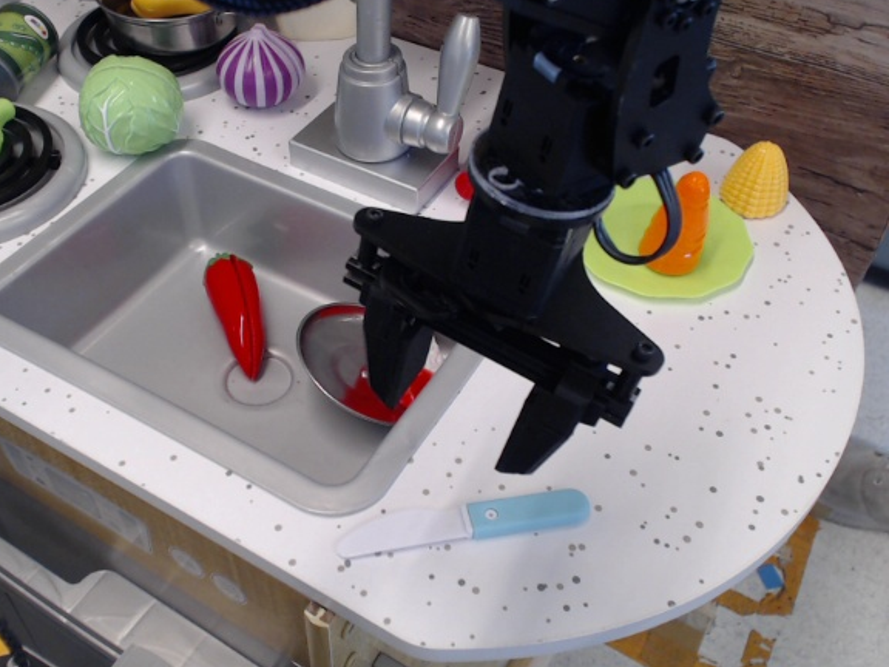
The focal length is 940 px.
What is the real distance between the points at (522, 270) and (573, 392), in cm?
4.2
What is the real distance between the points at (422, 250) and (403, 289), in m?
0.015
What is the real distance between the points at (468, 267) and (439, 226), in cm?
3.0
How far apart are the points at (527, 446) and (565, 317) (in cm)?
4.8
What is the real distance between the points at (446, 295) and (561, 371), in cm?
4.4
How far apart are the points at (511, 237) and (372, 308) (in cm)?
6.0
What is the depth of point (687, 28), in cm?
20.4
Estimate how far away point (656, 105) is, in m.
0.220
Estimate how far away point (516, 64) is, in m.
0.233
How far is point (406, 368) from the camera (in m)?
0.333
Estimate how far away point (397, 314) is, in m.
0.293
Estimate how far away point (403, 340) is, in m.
0.308
